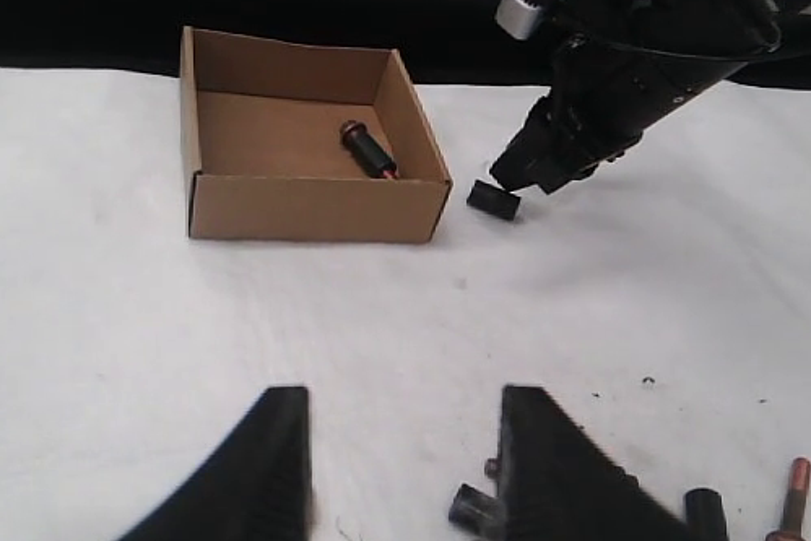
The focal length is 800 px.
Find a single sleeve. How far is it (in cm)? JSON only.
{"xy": [494, 197], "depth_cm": 53.8}
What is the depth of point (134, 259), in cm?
43.8
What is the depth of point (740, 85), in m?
0.796
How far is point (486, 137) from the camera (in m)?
0.618
